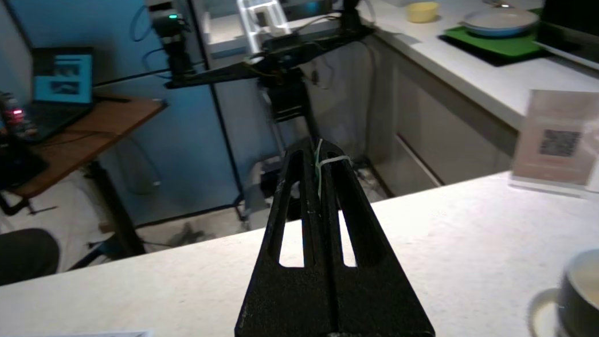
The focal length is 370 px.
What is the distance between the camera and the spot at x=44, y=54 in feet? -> 4 ft
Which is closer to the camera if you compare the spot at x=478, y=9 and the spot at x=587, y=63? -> the spot at x=587, y=63
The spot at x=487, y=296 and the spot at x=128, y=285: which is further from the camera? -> the spot at x=128, y=285
